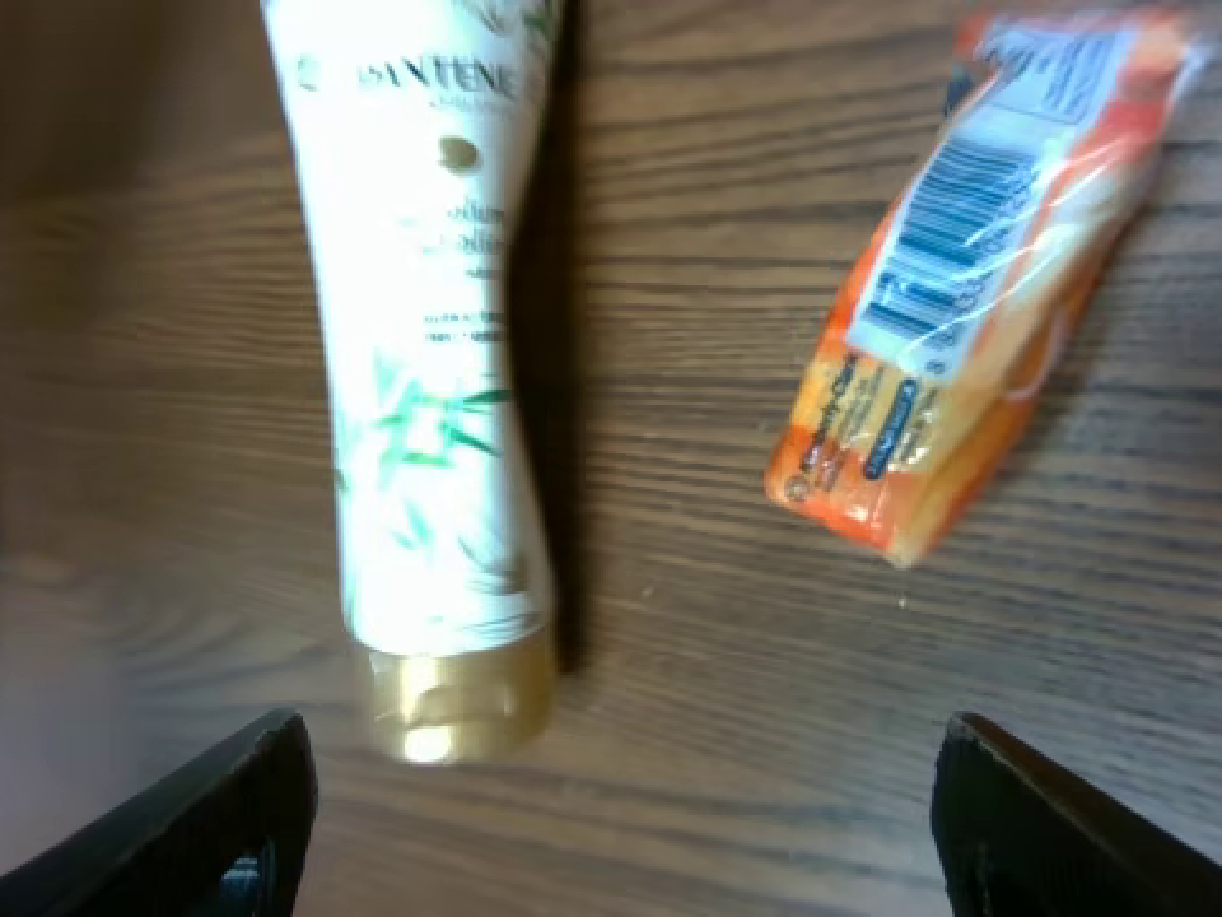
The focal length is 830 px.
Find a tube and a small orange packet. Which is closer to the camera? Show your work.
Tube: pixel (408, 77), depth ~ 16.0 cm
Small orange packet: pixel (963, 296), depth ~ 10.0 cm
Comparison: 10.0 < 16.0
Closer: small orange packet
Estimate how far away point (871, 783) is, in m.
0.172
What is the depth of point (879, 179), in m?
0.157
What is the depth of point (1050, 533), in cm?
14.8
